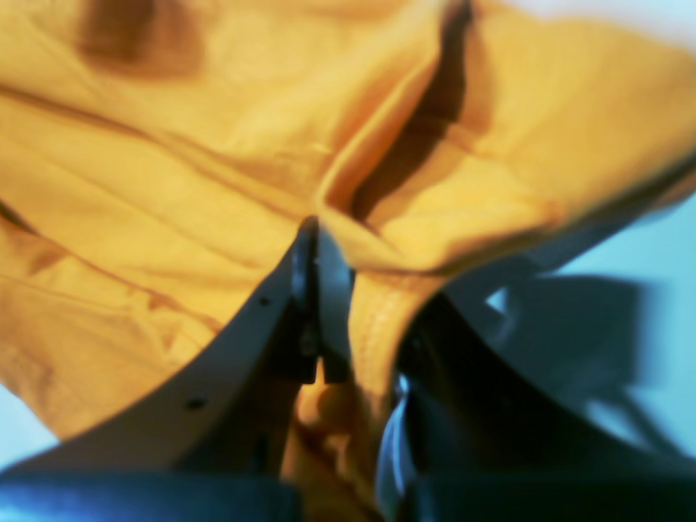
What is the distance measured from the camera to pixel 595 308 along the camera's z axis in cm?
13.3

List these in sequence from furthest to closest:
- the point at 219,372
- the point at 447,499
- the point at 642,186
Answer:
the point at 642,186 → the point at 219,372 → the point at 447,499

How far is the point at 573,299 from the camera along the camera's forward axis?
0.440 ft

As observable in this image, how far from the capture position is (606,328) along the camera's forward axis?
13.3cm

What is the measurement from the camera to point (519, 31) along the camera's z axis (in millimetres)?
125

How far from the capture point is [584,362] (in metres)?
0.134

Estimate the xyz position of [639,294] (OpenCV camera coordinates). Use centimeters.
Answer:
(9.6, 1.1, 13.1)

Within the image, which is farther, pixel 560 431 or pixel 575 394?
pixel 575 394

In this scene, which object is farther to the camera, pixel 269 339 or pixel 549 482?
pixel 269 339

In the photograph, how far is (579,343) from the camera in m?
0.135

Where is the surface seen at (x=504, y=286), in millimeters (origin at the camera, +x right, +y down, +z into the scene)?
(54, 9, 137)

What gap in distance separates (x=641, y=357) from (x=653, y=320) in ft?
0.043

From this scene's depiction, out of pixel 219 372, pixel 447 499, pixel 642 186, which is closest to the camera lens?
pixel 447 499

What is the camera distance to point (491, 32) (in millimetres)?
126

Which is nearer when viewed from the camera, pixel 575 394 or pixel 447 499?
pixel 447 499

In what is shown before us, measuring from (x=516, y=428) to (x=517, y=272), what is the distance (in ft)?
0.287

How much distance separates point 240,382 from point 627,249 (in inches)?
5.07

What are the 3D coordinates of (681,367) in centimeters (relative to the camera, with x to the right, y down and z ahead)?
(10.9, 3.5, 13.0)

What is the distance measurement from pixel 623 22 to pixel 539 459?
0.444 ft

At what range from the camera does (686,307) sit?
128 mm

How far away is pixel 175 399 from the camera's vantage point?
6.0 cm

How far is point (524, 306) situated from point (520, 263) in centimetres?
1.5
